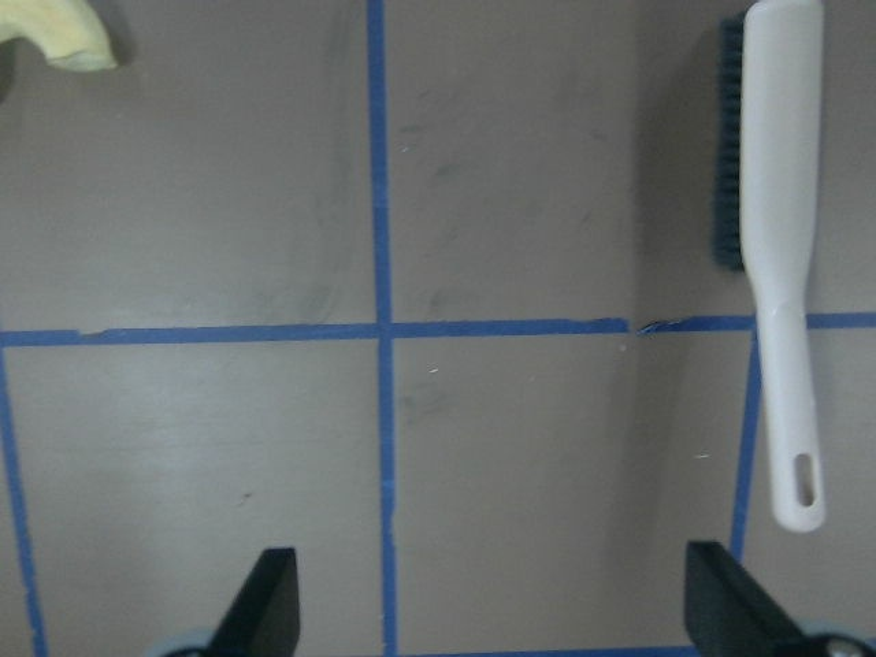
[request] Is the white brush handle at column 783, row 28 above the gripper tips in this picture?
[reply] yes
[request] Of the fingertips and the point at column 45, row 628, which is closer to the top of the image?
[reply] the fingertips
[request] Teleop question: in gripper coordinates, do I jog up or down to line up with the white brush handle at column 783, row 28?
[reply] up
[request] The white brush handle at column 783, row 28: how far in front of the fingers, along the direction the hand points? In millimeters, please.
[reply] 176 millimeters
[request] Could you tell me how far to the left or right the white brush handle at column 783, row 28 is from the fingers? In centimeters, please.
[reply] right 16.1 centimeters
